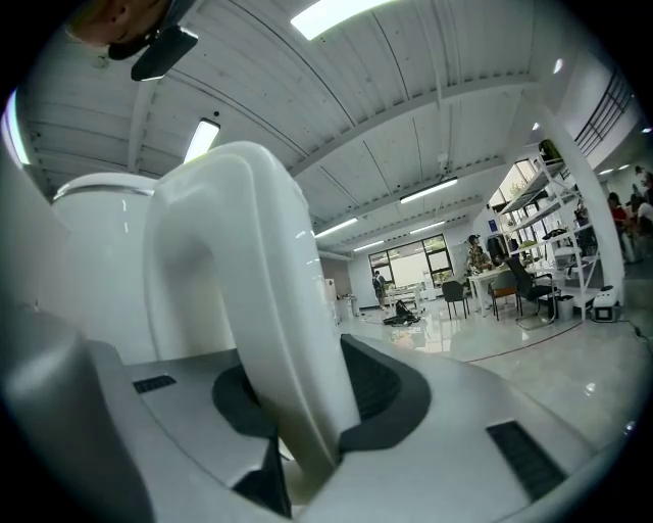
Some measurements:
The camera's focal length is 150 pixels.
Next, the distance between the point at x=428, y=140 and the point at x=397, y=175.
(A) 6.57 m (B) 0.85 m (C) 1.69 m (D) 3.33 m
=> B
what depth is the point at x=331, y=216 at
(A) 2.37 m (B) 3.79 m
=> B
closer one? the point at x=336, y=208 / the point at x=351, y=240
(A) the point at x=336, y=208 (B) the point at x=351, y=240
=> A
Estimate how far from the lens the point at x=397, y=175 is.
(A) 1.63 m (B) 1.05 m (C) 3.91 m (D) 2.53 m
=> D
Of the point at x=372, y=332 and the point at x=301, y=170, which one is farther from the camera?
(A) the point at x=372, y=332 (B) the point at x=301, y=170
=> A
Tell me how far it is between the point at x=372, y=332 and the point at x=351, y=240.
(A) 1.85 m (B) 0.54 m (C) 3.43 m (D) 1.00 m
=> C
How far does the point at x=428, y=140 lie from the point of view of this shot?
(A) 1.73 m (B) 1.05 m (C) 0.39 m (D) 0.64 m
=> A
